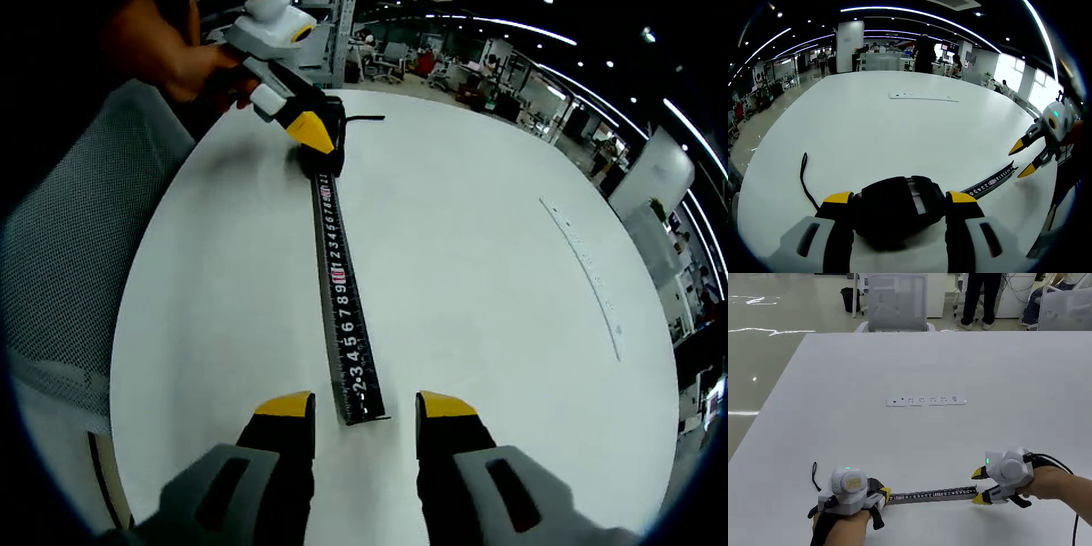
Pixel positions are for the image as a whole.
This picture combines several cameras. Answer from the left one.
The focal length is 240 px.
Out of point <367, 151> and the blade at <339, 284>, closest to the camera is the blade at <339, 284>.
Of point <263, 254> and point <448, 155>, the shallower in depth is point <263, 254>.
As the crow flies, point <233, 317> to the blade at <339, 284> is 0.082 meters.
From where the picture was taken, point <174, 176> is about 0.251 meters away.
